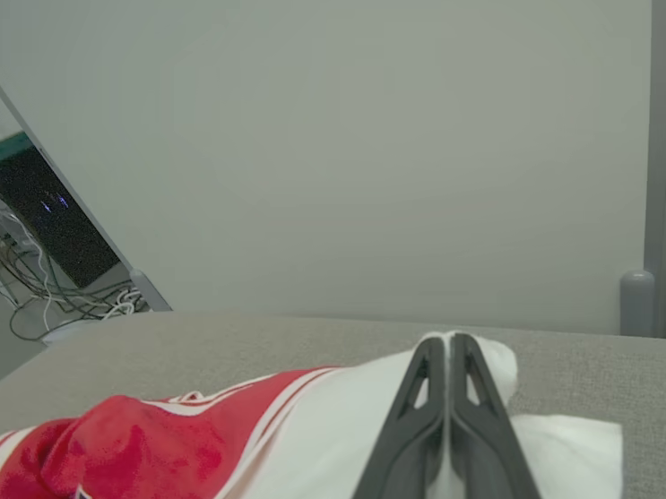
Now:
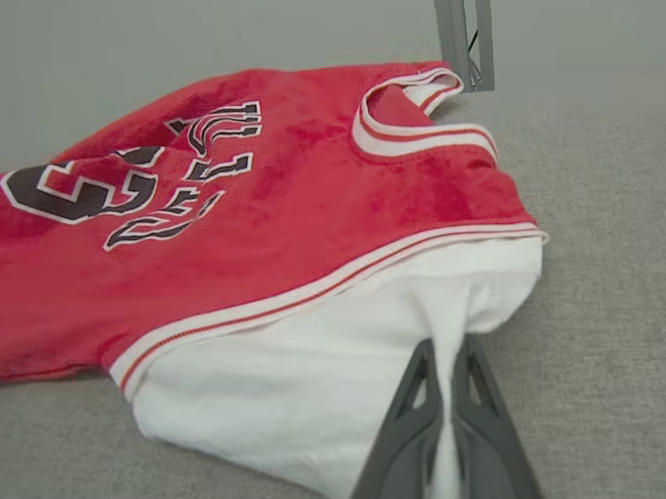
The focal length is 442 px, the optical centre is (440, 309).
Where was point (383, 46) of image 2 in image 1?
[572, 209]
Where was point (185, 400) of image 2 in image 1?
out of view
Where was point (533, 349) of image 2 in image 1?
out of view
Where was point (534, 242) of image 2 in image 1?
out of view
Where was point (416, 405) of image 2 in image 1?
on the gripper
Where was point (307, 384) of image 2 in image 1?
out of view
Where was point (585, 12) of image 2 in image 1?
out of view
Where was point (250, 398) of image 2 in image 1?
out of view
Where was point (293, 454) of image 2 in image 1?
out of view
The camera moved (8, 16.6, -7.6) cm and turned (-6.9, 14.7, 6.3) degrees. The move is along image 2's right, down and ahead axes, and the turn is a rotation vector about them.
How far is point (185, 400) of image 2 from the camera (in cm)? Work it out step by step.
Same point in image 1: out of view, so can't triangulate
Depth by eye ≈ 13.5 cm
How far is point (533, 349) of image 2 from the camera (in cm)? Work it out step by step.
Same point in image 1: out of view, so can't triangulate
Depth by eye ≈ 14.9 cm
